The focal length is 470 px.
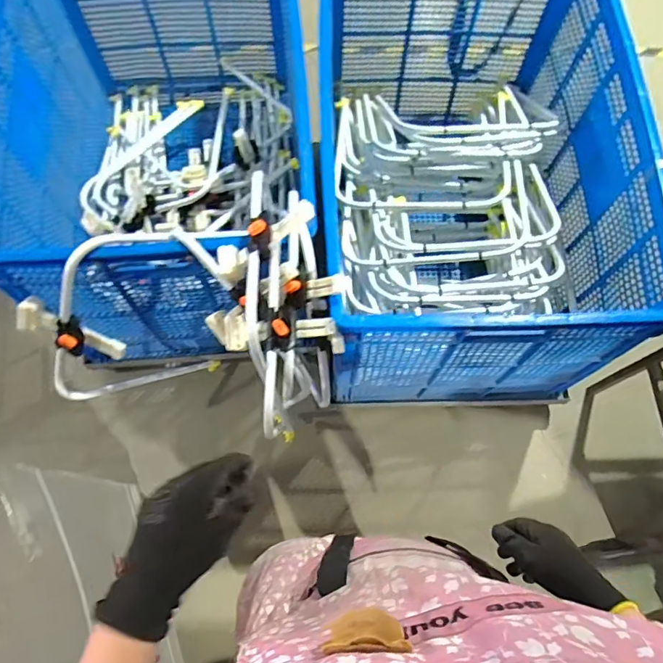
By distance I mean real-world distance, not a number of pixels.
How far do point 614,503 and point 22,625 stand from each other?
157.7 centimetres

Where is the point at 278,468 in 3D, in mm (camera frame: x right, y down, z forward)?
(-157, 422, 1384)

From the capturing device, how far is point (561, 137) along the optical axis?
1.45 meters

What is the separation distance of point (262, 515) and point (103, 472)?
1.592 feet

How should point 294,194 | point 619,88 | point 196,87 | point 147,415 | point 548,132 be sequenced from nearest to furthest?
point 294,194, point 619,88, point 548,132, point 147,415, point 196,87

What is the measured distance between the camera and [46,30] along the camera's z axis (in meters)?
1.46

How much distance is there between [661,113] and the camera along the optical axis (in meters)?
2.14

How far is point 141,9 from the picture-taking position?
1.65 meters

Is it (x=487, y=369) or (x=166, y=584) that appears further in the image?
(x=487, y=369)

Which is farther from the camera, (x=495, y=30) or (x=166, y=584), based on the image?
(x=495, y=30)

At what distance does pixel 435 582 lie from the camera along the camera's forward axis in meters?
0.32

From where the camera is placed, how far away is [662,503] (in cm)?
136.3

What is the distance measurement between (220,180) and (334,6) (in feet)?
1.81

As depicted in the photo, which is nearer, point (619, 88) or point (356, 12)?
point (619, 88)

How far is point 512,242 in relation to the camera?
118.7cm

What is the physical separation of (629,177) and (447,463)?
0.93 metres

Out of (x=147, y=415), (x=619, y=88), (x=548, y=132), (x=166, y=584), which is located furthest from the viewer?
(x=147, y=415)

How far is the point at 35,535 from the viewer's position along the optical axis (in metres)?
0.69

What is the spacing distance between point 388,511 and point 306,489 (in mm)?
254

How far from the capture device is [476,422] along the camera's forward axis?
150.4 cm

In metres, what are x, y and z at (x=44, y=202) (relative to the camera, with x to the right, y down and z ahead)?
(-0.739, -0.320, 1.302)

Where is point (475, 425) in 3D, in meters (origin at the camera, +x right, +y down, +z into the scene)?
(0.476, 0.318, 1.503)

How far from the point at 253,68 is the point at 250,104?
0.424 ft
